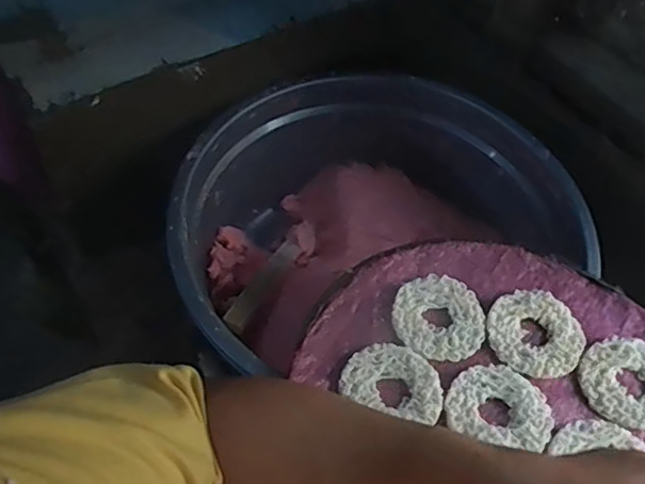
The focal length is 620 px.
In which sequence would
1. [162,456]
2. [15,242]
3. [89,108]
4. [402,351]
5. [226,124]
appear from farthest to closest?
1. [15,242]
2. [226,124]
3. [89,108]
4. [402,351]
5. [162,456]

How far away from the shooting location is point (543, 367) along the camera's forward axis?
0.521m

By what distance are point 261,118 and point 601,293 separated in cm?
39.2

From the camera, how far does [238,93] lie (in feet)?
2.252

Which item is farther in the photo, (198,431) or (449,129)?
(449,129)

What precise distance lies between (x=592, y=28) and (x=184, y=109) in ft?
1.901

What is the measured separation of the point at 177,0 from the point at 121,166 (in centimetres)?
19.7

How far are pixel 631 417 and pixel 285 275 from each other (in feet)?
1.153

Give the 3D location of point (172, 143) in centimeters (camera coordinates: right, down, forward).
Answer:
(-17.3, -11.4, 70.1)

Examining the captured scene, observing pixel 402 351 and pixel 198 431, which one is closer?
pixel 198 431

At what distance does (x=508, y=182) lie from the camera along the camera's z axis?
29.18 inches

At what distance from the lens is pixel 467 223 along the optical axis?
0.767 meters

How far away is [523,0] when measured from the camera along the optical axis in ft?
2.532

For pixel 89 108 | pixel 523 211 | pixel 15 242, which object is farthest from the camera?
pixel 15 242

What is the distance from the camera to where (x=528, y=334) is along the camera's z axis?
0.538m

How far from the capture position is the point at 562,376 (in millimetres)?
520

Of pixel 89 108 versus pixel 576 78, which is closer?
pixel 89 108

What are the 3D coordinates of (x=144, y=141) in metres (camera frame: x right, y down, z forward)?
(-0.197, -0.111, 0.672)

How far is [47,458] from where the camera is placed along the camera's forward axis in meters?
0.243

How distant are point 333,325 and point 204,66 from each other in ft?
0.989

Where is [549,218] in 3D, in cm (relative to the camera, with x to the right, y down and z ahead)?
(25.1, -2.7, 69.4)

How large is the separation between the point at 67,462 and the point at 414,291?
1.149 feet

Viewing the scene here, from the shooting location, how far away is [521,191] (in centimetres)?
72.9
